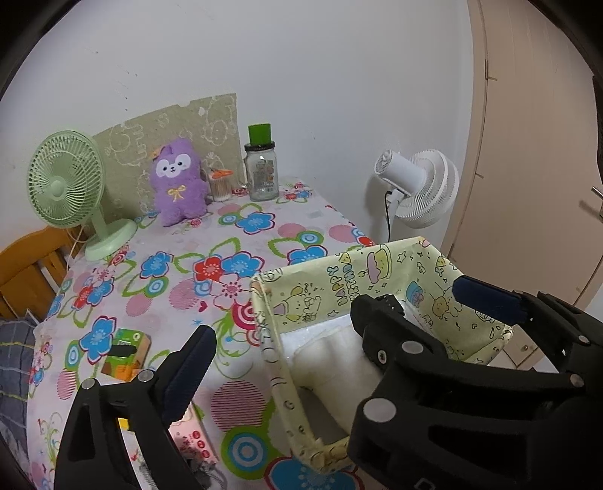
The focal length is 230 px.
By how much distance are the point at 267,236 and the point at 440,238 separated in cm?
114.8

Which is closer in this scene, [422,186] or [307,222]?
[307,222]

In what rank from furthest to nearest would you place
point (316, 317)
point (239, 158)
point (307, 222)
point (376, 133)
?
point (376, 133) → point (239, 158) → point (307, 222) → point (316, 317)

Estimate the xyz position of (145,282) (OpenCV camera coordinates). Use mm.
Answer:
(-277, 33, 337)

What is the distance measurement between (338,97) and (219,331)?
704mm

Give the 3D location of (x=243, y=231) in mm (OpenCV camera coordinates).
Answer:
(-120, -63, 446)

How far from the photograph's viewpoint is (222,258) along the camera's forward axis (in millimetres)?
381

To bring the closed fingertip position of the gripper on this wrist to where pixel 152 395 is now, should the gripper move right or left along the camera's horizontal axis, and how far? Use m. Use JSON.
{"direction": "left", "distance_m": 0.054}

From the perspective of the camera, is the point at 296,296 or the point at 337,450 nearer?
the point at 337,450

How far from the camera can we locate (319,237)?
42.1 centimetres

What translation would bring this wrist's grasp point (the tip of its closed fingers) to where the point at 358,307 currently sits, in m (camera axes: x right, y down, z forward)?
(0.025, -0.015, -0.030)

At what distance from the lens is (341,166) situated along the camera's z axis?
2.411ft

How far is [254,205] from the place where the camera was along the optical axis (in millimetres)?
535

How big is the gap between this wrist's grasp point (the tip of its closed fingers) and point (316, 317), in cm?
12.0

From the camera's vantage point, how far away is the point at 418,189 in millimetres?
654

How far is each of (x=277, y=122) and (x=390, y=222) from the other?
1.611 feet

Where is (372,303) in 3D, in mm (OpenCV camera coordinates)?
(28, 17, 93)

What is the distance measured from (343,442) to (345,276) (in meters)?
0.156

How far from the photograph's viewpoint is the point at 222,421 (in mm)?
181

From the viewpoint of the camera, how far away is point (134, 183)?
1.628 feet

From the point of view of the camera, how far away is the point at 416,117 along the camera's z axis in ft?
2.288

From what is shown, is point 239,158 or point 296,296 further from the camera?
point 239,158

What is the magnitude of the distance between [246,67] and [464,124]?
100.6 centimetres

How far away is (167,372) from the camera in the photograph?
72 mm

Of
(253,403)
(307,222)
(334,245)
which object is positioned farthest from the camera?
(307,222)

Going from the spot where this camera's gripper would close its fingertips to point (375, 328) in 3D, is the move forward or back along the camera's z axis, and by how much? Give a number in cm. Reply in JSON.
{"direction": "back", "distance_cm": 4.7}

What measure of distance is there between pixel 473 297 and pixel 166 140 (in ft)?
2.263
